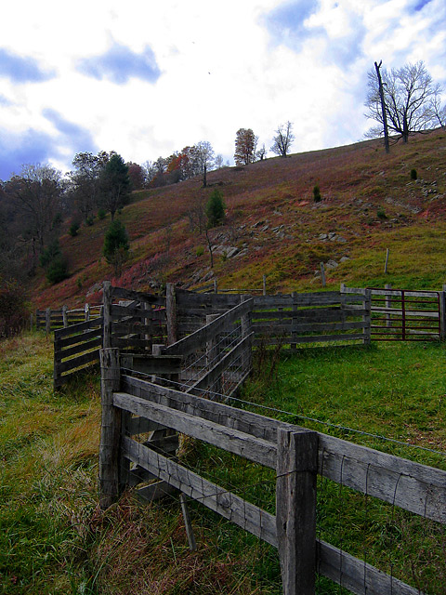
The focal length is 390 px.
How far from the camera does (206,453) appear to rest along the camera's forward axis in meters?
3.81

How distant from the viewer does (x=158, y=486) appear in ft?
10.5

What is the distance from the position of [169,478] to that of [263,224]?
99.5 ft

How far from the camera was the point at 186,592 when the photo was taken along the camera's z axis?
2.30 m

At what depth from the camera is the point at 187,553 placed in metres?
2.57

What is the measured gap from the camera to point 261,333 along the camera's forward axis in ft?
31.1

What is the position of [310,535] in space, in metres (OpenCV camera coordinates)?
(0.41, 1.12, 1.82)

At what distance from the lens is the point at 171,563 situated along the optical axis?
8.23 ft

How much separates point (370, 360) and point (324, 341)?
1.45 m

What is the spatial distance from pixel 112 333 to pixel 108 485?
169 inches

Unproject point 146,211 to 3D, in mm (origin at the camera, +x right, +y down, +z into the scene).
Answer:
(-11356, -12732, 57125)

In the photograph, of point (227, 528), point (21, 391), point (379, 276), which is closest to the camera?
point (227, 528)

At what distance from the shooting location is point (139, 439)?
4195mm

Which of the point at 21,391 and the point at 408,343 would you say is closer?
the point at 21,391

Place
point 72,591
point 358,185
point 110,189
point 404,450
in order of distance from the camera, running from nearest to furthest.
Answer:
point 72,591 < point 404,450 < point 358,185 < point 110,189

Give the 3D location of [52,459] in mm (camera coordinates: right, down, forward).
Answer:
(-1737, 1652, 3930)

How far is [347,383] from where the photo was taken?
7004 millimetres

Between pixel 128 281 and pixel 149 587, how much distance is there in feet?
103

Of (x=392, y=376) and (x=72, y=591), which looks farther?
(x=392, y=376)

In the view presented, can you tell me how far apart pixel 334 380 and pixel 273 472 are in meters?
3.84

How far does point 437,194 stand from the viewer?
28922 millimetres

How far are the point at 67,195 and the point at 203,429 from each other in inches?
2874
